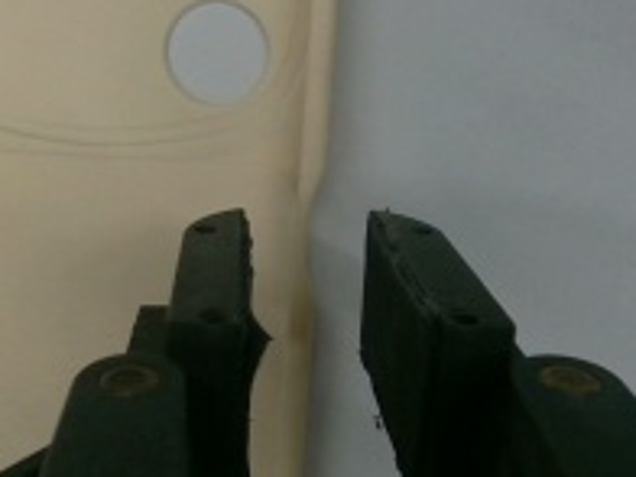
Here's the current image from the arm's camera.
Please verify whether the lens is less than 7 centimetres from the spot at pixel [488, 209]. Nope
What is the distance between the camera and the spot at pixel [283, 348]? 13.2 centimetres
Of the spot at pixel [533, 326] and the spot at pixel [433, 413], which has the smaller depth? The spot at pixel [433, 413]
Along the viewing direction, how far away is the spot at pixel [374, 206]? 13.0 centimetres
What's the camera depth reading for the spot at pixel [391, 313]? 8.9 centimetres
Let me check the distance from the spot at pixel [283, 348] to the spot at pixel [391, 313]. 4.6 centimetres
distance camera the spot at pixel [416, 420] 7.9 centimetres
